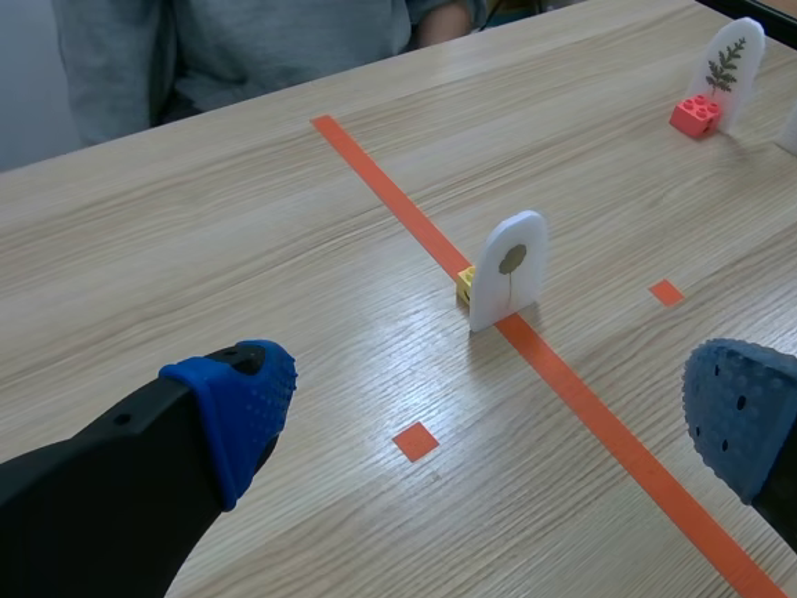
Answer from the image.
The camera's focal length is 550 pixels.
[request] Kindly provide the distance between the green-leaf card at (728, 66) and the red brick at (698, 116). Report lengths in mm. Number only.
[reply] 44
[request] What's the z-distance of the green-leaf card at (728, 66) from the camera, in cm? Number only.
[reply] 46.1
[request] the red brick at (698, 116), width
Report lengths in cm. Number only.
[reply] 4.2
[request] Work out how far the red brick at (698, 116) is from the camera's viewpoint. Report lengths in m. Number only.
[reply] 0.480
